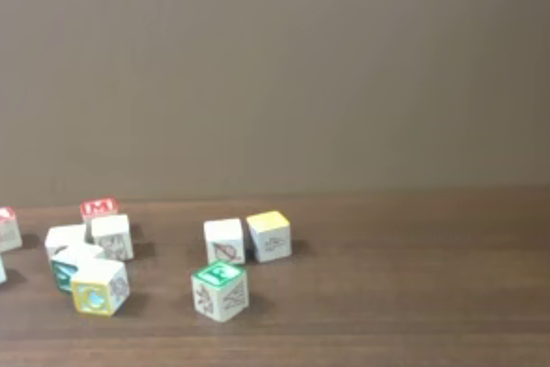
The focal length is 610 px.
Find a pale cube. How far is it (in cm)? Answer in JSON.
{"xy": [219, 281], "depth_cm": 43.3}
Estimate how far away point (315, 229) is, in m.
0.567
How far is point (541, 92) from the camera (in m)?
0.603
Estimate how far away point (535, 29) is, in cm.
57.7
